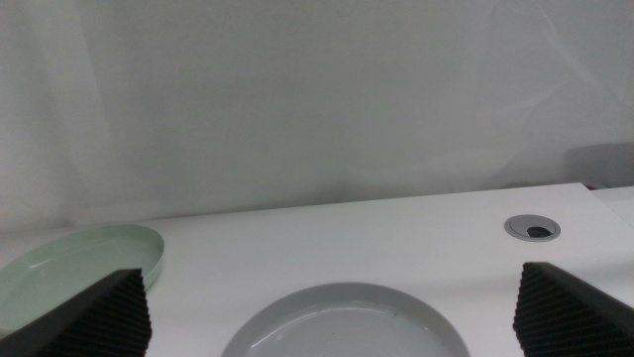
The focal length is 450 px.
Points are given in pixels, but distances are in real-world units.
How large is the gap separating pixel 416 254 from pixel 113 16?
43.4 cm

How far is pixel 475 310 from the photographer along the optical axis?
0.385 metres

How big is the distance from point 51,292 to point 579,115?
684 millimetres

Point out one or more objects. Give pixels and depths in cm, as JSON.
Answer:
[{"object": "grey bowl", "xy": [346, 322], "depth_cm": 38.1}, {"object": "green bowl", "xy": [73, 267], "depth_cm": 52.5}]

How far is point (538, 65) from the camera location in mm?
575

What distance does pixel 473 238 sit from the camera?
1.619 feet

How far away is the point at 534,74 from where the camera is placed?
22.82 inches

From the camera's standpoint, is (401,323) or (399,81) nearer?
(401,323)

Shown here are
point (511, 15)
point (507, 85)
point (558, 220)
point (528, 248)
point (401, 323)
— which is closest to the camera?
point (401, 323)

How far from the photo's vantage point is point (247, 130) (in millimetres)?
583

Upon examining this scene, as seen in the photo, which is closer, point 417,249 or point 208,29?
point 417,249

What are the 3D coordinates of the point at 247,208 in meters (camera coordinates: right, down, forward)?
(-0.089, 0.039, 0.630)

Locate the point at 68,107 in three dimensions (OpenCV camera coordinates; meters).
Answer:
(-0.300, -0.091, 0.559)

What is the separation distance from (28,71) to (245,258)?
344 millimetres

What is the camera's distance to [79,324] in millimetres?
90

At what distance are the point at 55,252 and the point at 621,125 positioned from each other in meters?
0.761

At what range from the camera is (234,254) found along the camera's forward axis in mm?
515

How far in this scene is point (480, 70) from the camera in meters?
0.571
